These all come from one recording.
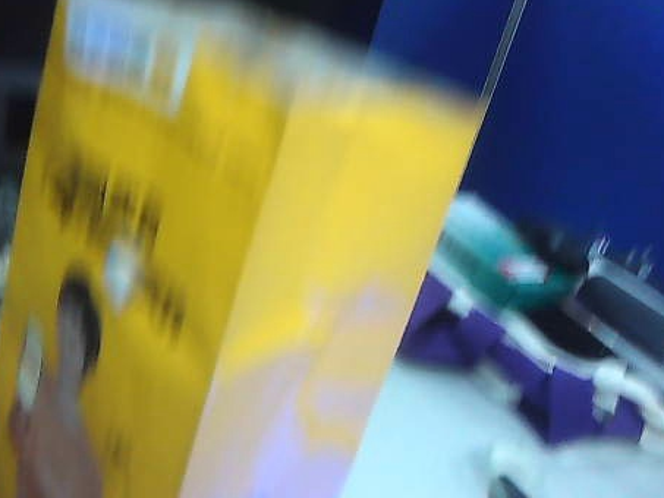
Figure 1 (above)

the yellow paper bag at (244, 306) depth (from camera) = 18 cm
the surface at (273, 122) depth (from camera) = 17 cm
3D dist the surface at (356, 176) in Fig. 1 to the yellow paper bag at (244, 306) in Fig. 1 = 5 cm
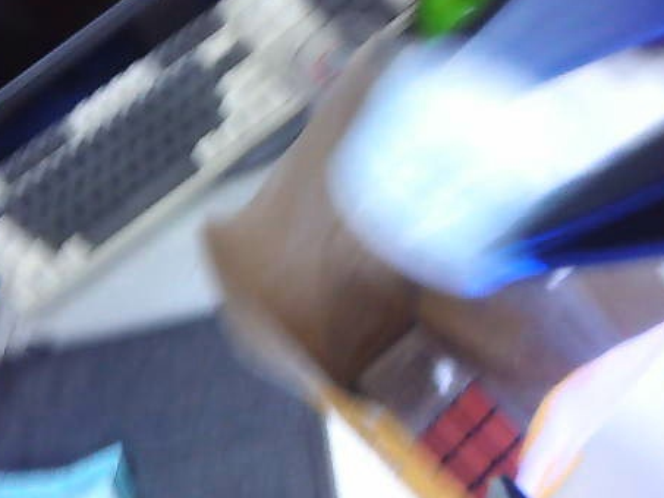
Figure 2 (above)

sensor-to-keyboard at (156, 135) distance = 58 cm
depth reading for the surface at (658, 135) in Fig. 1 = 83 cm
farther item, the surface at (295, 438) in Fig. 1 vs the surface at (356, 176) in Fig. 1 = the surface at (295, 438) in Fig. 1
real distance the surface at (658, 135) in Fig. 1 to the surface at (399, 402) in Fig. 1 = 51 cm
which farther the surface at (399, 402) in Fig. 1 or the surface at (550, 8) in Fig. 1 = the surface at (550, 8) in Fig. 1
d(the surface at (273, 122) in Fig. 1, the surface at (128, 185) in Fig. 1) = 7 cm
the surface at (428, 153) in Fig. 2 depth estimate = 12 cm
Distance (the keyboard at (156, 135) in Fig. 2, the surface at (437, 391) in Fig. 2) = 32 cm
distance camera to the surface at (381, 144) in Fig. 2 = 13 cm
